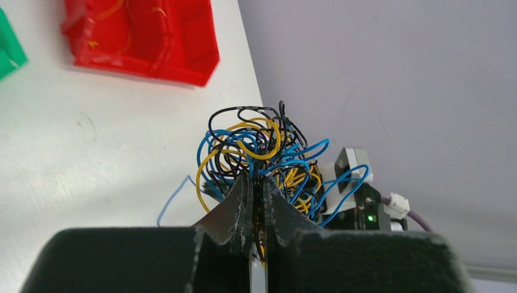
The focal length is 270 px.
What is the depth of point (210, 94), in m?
0.60
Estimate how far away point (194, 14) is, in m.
0.53
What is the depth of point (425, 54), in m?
0.60
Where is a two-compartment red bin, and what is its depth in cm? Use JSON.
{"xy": [144, 38], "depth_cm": 43.3}
